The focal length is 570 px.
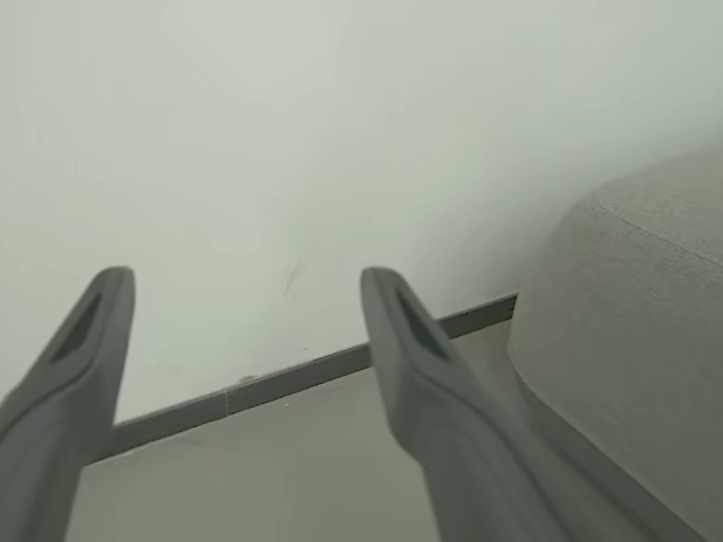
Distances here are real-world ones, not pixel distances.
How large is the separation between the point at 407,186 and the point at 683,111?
1.652 ft

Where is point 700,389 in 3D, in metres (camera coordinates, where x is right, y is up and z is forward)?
(0.283, -0.100, 0.533)

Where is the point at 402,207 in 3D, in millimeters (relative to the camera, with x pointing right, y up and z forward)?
(52, 85, 775)

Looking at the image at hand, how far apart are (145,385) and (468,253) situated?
0.500 meters

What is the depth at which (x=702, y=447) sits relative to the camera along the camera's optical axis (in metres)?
0.541

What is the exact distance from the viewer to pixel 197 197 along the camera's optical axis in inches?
24.37

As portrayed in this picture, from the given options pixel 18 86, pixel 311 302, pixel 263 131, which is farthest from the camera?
pixel 311 302

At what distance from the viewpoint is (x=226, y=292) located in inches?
27.65

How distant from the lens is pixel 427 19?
0.653 metres

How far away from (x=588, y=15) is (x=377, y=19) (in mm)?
312

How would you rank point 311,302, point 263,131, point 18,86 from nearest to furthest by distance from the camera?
1. point 18,86
2. point 263,131
3. point 311,302

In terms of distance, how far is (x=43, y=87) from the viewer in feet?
1.589

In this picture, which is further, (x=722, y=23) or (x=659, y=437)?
(x=722, y=23)

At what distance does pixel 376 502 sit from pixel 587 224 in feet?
1.315

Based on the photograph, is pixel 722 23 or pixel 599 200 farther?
pixel 722 23

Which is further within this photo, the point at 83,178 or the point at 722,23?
the point at 722,23

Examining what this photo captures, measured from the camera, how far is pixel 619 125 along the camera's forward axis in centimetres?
90.4

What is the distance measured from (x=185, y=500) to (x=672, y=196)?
63.2 centimetres

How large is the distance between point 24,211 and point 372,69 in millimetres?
411

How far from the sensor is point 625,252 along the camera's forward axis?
0.588m

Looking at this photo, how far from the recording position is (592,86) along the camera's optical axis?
83.5cm

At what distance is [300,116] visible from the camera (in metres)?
0.634

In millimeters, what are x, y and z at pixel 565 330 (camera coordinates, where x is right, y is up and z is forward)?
(212, -62, 649)
